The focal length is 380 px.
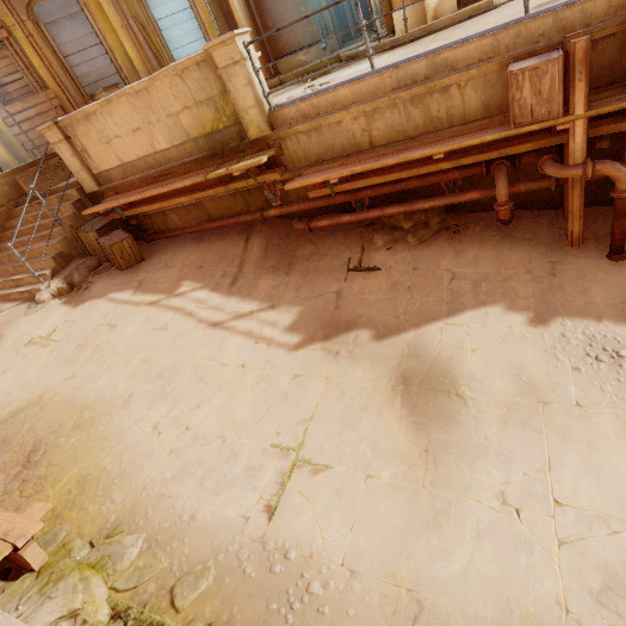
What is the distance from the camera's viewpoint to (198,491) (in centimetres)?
433

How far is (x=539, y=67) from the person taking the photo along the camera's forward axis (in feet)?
13.8

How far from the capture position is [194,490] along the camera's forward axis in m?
4.35

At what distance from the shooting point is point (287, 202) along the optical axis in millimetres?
7338

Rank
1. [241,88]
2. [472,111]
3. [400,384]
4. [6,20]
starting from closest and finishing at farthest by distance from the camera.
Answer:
1. [400,384]
2. [472,111]
3. [241,88]
4. [6,20]

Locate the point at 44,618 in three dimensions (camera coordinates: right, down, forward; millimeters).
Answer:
(-2223, 2537, 3324)

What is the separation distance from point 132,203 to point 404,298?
260 inches

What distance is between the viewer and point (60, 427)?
550 centimetres

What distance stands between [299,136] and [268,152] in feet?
1.92

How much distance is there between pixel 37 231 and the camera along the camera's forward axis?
9464 millimetres

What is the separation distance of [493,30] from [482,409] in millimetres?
4748

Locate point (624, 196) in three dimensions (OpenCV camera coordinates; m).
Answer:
(3.80, -1.43, 4.47)

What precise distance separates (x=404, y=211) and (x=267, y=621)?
18.1 ft

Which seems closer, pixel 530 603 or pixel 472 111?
pixel 530 603

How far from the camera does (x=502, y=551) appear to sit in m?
3.21

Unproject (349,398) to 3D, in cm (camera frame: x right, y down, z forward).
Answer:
(47, 107, 478)

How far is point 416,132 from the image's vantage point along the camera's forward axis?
226 inches

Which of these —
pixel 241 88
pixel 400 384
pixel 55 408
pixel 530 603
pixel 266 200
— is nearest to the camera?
pixel 530 603

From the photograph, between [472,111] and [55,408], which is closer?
[472,111]

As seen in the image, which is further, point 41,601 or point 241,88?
point 241,88

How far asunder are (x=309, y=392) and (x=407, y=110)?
4.35m

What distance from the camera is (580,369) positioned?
13.8 feet

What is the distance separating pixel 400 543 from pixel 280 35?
46.1 feet
